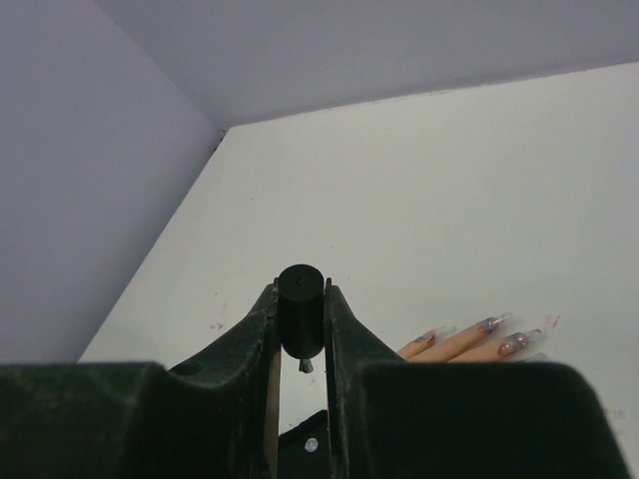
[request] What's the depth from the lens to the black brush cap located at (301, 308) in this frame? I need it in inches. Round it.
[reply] The black brush cap located at (301, 308) sits about 5 in away.
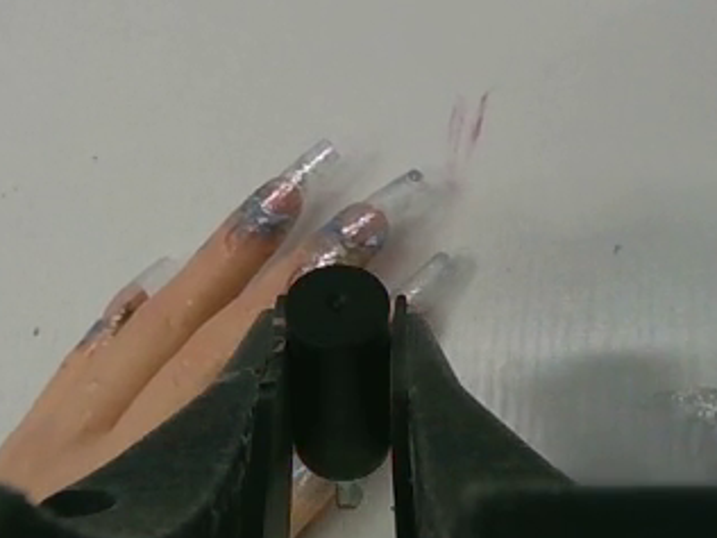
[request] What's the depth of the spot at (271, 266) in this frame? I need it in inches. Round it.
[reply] The spot at (271, 266) sits about 8 in away.
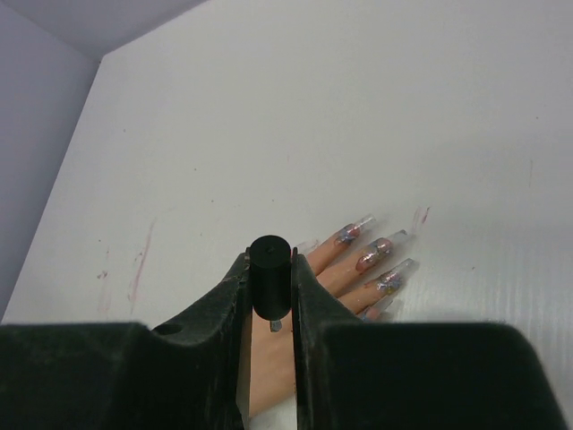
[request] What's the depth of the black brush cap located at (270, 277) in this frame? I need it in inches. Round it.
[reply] The black brush cap located at (270, 277) sits about 5 in away.
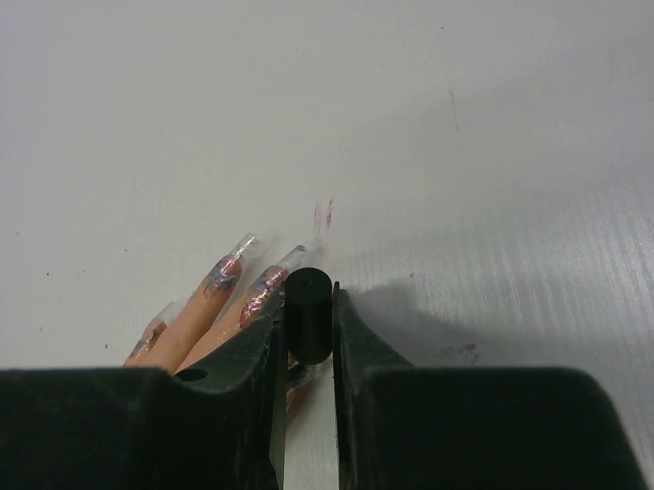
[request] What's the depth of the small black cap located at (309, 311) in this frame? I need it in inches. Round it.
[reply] The small black cap located at (309, 311) sits about 5 in away.
